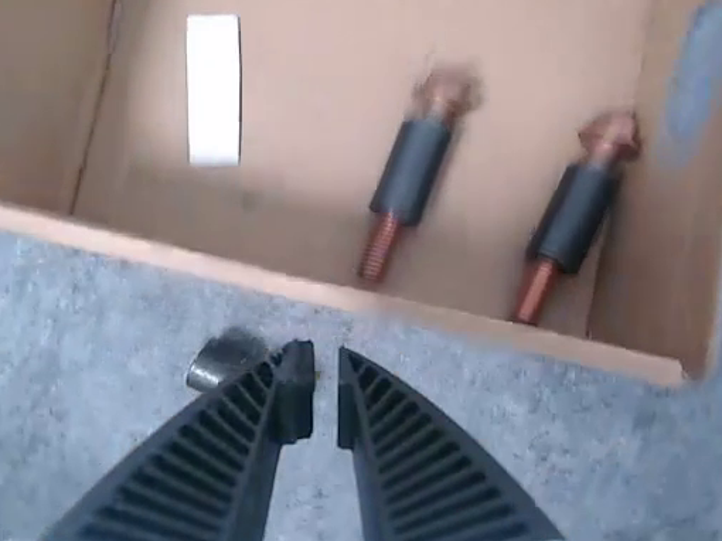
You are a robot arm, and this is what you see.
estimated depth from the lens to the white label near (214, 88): 22.0 centimeters.
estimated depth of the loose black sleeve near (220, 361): 20.0 centimeters.
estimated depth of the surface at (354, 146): 22.0 centimeters.
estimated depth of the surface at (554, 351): 15.1 centimeters.
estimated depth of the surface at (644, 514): 21.9 centimeters.
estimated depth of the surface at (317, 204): 21.9 centimeters.
